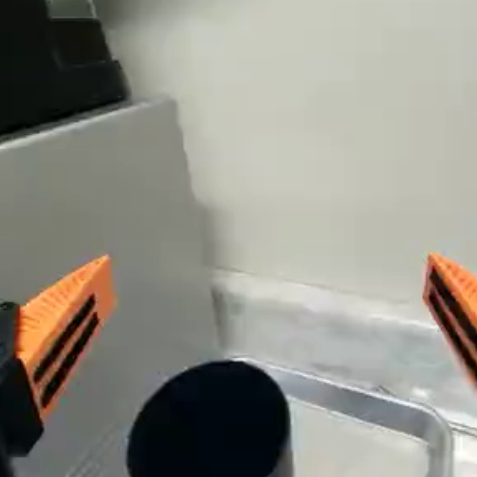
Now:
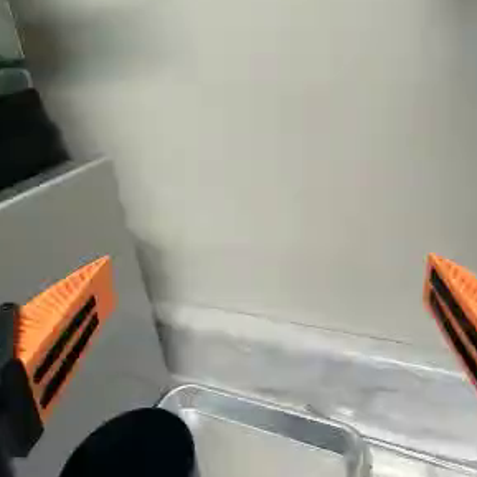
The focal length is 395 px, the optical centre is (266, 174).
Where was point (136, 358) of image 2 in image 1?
[191, 323]
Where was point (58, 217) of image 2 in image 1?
[124, 151]
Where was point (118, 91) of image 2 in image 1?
[179, 35]
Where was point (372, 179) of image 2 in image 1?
[469, 123]
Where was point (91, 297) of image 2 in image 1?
on the gripper
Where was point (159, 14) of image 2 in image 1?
out of view
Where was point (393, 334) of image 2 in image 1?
out of view
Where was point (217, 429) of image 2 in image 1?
hidden
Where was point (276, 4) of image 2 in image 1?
out of view
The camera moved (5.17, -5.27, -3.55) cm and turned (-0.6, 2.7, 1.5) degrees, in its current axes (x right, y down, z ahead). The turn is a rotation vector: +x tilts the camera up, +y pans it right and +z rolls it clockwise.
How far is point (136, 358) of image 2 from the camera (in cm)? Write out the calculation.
In image 1: (191, 323)
Lens distortion: small
With the camera's turn undone = (191, 323) rotated by (0.6, -2.7, -1.5) degrees = (176, 322)
Disparity in x = 176 - 136 = 40 px
Pixels from centre = 176 - 266 = -90 px
Depth = (focal length × move right - pixels from centre × move ahead) / disparity = (395 × 5.17 - (-90) × (-3.55)) / 40 = (2042.15 - 319.5) / 40 = 1722.65 / 40 = 43.1 cm
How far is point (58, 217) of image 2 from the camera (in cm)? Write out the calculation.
In image 1: (124, 151)
Lens distortion: small
With the camera's turn undone = (124, 151) rotated by (0.6, -2.7, -1.5) degrees = (102, 150)
Disparity in y = 150 - 217 = -67 px
Pixels from centre = 150 - 174 = -24 px
Depth = (focal length × move down - pixels from centre × move ahead) / disparity = (395 × (-5.27) - (-24) × (-3.55)) / (-67) = (-2081.65 - 85.2) / (-67) = -2166.85 / (-67) = 32.3 cm
